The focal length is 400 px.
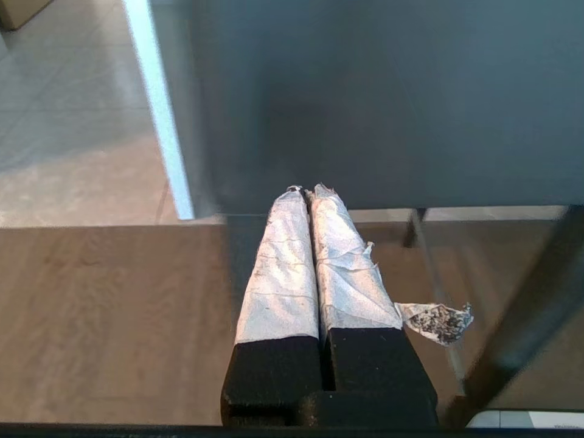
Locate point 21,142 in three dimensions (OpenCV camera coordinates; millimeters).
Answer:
(-927, -262, 1295)

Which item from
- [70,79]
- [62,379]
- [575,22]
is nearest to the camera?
[575,22]

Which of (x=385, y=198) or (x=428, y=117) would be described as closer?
(x=428, y=117)

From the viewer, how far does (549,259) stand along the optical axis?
1.379ft

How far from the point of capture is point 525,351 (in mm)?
516

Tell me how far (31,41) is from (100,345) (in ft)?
6.075

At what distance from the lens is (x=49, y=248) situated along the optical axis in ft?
3.197

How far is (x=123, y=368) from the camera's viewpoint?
767 millimetres

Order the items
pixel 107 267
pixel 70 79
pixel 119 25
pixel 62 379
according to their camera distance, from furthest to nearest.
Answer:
pixel 119 25 > pixel 70 79 > pixel 107 267 > pixel 62 379

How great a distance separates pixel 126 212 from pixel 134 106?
23.55 inches

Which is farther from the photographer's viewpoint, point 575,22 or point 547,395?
point 547,395

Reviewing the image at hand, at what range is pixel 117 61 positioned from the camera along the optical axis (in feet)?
5.804

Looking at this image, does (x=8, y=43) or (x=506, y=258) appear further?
(x=8, y=43)

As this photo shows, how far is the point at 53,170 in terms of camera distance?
1194 mm

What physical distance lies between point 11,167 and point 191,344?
2.926 ft

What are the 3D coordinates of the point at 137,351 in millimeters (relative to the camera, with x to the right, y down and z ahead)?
(-322, 274, 795)

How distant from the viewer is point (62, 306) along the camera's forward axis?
2.823 ft

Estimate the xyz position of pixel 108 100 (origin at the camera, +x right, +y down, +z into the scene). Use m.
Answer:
(-0.721, -0.464, 1.509)

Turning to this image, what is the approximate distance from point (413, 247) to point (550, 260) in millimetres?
606

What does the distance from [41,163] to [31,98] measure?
48.4cm

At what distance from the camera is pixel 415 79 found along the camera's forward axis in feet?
0.723

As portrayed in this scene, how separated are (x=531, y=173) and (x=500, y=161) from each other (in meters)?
0.031

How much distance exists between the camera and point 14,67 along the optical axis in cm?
170.1
